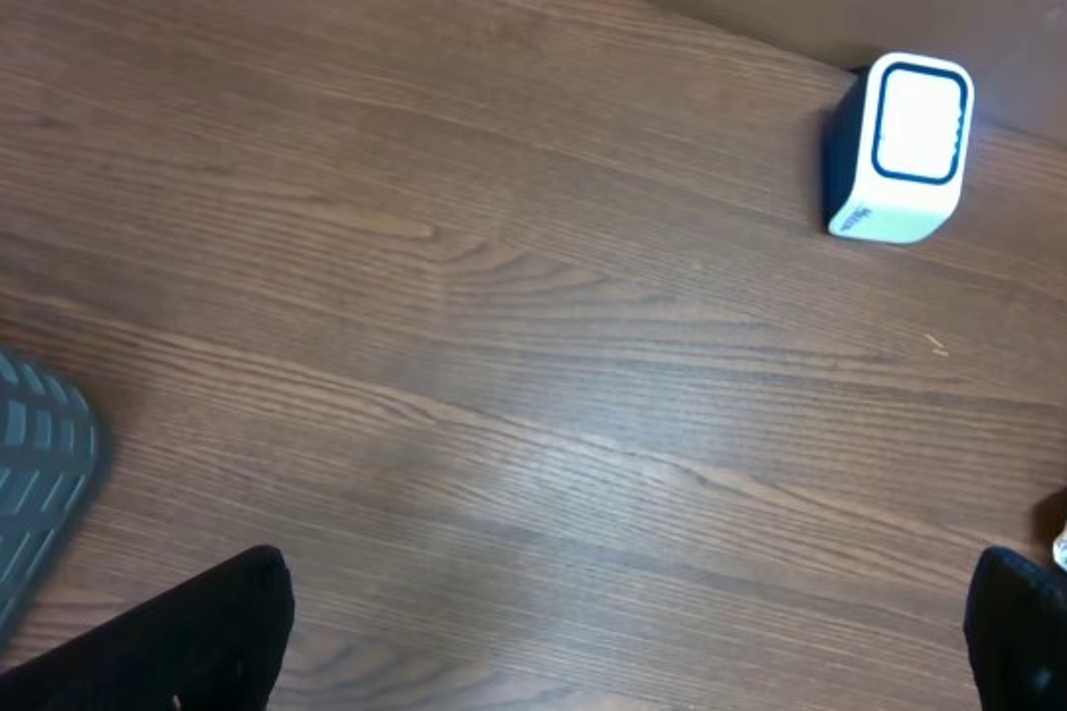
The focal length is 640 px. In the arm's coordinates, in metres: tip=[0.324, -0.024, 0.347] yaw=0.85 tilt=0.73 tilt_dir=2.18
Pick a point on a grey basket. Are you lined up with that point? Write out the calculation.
Grey basket: pixel (48, 455)
Where the gripper would land if lowered vertically: (505, 530)
Offset right in the image ≈ -0.241 m
Offset up in the image ≈ 0.036 m
Image right, in the arm's axes = (cos(yaw), sin(yaw)) = (cos(0.85), sin(0.85)) = (0.660, 0.751)
Image up, in the arm's axes = (-sin(yaw), cos(yaw)) = (-0.751, 0.660)
Move = offset right × image right + offset up × image up = -0.241 × (0.660, 0.751) + 0.036 × (-0.751, 0.660) = (-0.186, -0.157) m
New position = tip + move = (0.324, -0.024) + (-0.186, -0.157) = (0.138, -0.181) m
Distance to move = √((-0.186)² + (-0.157)²) = 0.243 m
Lined up (within 0.02 m)? 0.243 ≥ 0.02, so no
